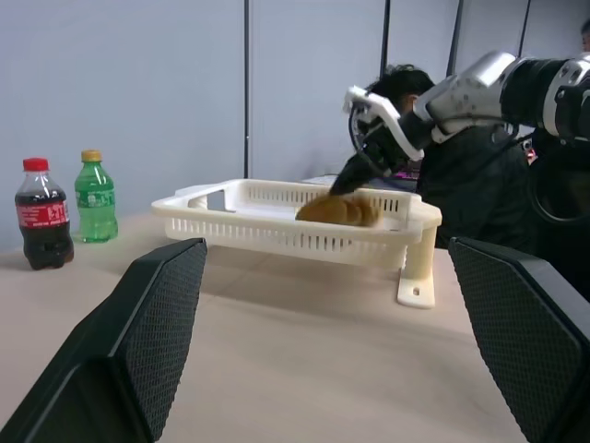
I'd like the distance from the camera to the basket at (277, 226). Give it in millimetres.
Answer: 417 mm, roughly.
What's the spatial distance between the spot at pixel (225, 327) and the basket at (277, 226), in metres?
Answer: ~0.123 m
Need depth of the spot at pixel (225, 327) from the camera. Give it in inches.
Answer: It's roughly 14.8 in from the lens.
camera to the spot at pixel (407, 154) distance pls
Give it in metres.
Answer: Roughly 0.404 m from the viewpoint.
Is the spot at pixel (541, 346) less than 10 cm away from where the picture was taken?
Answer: Yes.
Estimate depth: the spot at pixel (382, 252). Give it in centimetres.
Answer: Its depth is about 39.3 cm.
